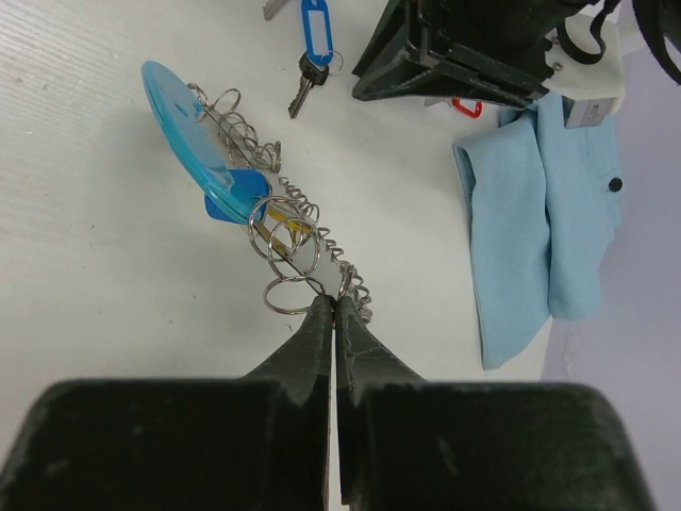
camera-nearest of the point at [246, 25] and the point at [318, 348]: point at [318, 348]
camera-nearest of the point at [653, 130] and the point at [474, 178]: point at [474, 178]
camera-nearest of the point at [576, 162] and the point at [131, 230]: point at [131, 230]
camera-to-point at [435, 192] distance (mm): 401
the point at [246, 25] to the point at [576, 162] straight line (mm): 401
